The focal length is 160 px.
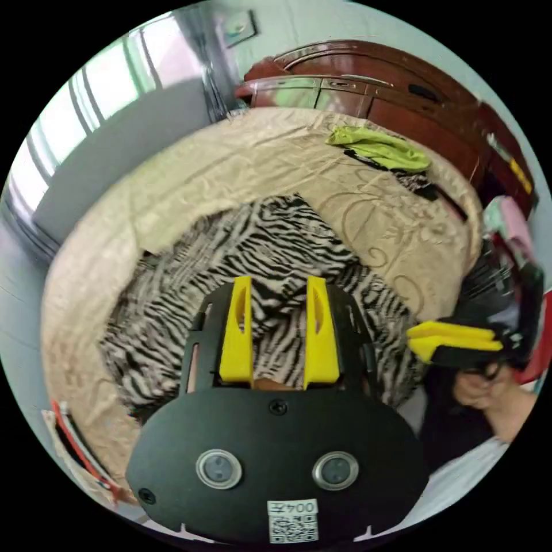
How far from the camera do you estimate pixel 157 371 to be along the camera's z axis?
0.219m

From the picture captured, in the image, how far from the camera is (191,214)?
42.6 cm

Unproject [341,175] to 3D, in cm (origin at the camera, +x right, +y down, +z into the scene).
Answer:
(21.8, -36.4, 46.7)

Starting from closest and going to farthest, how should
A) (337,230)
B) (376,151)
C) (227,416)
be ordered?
(227,416) → (337,230) → (376,151)

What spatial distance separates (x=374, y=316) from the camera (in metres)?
0.237

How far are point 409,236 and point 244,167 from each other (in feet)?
1.978

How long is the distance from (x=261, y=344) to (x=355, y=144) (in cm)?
87.4

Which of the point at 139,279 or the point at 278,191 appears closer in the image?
the point at 139,279

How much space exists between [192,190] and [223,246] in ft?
1.143

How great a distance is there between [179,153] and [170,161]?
141 millimetres

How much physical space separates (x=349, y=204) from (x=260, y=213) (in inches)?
9.61

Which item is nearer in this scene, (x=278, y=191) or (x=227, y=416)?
(x=227, y=416)

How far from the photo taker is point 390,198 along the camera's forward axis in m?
0.396

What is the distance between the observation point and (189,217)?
0.421 m

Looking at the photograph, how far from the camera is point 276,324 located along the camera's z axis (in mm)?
255

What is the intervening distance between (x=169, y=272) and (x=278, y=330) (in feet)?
0.929

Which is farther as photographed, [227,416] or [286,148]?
[286,148]

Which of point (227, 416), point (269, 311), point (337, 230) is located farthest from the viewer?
point (337, 230)

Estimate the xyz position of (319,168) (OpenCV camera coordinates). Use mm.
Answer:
(149, -405, 493)

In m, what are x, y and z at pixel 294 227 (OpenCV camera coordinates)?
(0.033, -0.117, 0.341)

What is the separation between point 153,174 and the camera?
2.207ft

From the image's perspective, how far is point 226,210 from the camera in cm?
41.4

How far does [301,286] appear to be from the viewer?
27.9 centimetres
